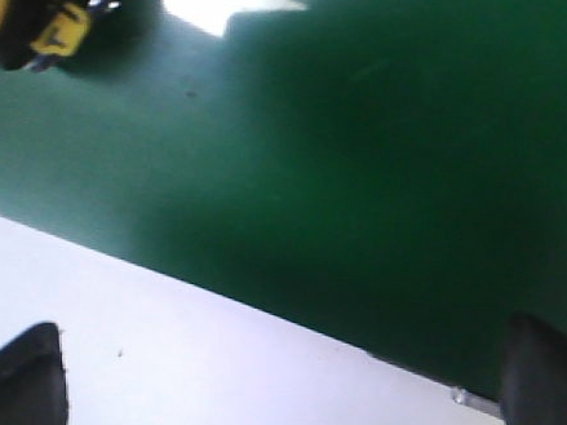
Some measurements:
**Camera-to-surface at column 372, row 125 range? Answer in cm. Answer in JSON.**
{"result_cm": 19.5}

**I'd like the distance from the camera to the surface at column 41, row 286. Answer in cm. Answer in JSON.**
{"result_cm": 28.4}

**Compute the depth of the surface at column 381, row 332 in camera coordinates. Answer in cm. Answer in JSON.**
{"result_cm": 21.3}

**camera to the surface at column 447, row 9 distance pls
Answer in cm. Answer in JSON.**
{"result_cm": 18.6}

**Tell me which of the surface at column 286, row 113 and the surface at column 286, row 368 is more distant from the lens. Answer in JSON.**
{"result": "surface at column 286, row 368"}

